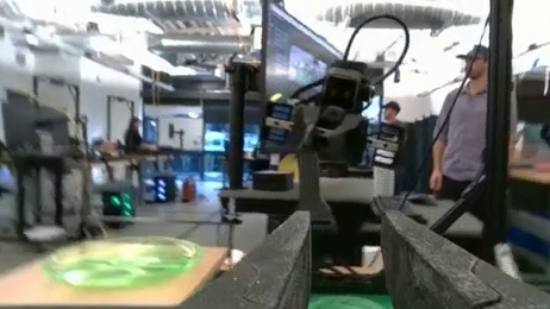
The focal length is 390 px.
Operator: Is the distance from the camera to the surface at <448, 13> smaller than the distance from the camera to the surface at <139, 76>? Write 1 for yes and 0 for no.
Robot: 1
Operator: What's the distance to the surface at <214, 98> from the camera position?
Robot: 5.69m
Operator: How far does the surface at <177, 174> lie from the point of view of this shot?
Robot: 5.52m
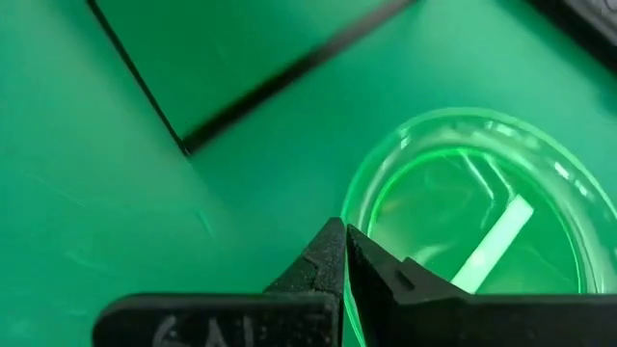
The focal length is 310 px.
Operator: What's the distance to the surface at <258, 110> from the camera position?
Robot: 0.17m
Operator: How far does the surface at <398, 238> lie from the point of view of this shot?
Robot: 0.16m
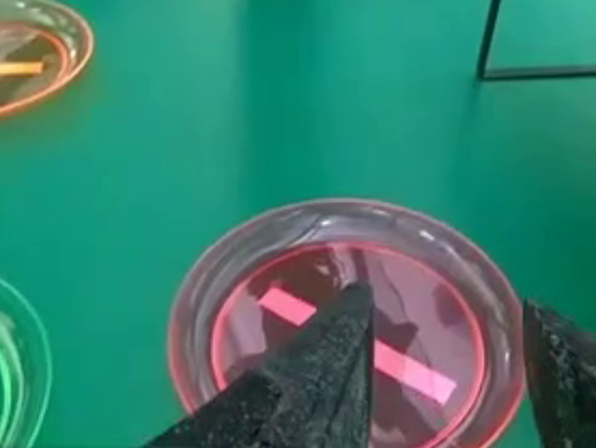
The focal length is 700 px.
Operator: What's the distance to the surface at <252, 347> from the camera position?
Robot: 0.31m
Operator: How far does the surface at <74, 39> lie from the point of view of this shot?
Robot: 0.48m
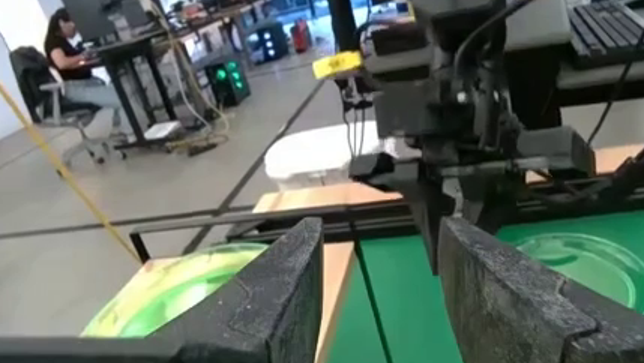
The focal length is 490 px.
Operator: What's the distance to the surface at <107, 203> from the camera position?
Robot: 3.35m
Operator: How far does the surface at <149, 71> lie from the point of view of this shot?
Robot: 4.10m
